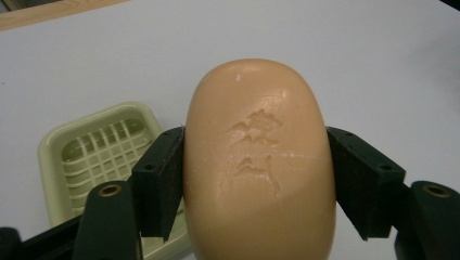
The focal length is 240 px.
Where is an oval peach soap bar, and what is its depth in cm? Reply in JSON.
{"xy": [259, 194], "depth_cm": 7.1}
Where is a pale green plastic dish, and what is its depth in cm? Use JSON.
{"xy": [91, 150], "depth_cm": 18.8}
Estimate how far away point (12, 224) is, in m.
0.170
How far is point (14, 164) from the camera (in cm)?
19.4
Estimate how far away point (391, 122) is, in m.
0.240
